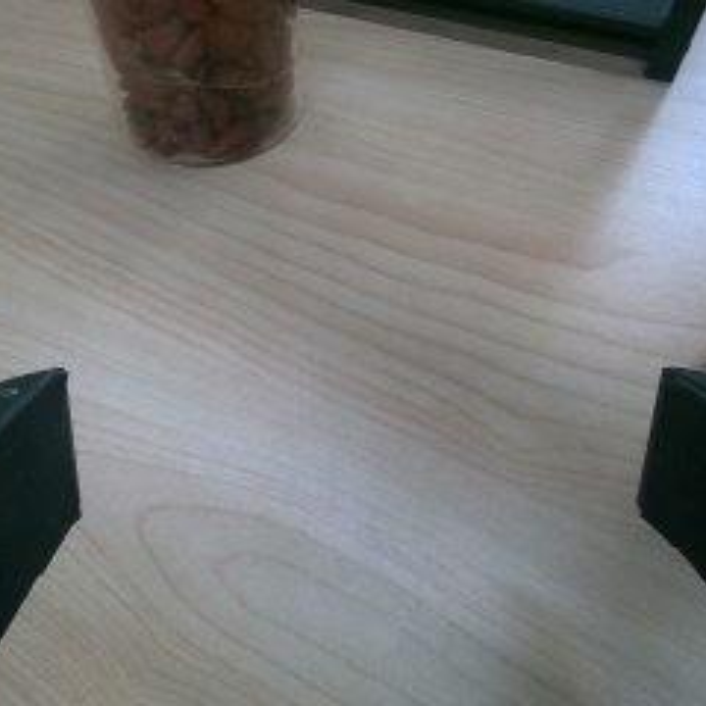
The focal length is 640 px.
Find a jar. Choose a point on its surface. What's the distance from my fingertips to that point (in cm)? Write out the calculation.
Where the fingertips would meet: at (355, 389), depth ≈ 11.2 cm
Jar: at (198, 51), depth ≈ 18.1 cm
Forward = object depth - fingertip depth = 18.1 - 11.2 = 6.9 cm
Right of the fingertips ≈ -3.9 cm
Down from the fingertips ≈ -9.2 cm
Total distance = sqrt(forward^2 + right^2 + down^2) = sqrt(6.9^2 + (-3.9)^2 + (-9.2)^2) = 12.1 cm
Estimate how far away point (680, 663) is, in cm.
11.8
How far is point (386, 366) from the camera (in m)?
0.162
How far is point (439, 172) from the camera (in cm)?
20.4
